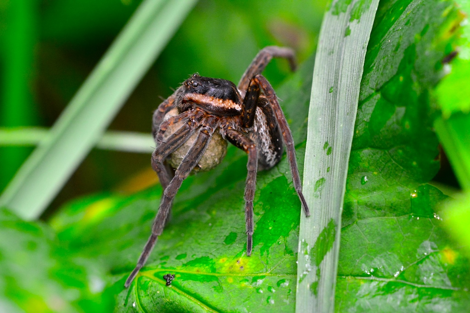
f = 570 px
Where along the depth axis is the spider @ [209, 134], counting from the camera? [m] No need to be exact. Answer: 0.08 m
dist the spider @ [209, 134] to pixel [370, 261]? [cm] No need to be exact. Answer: 3 cm
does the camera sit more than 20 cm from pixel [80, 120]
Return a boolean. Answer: False
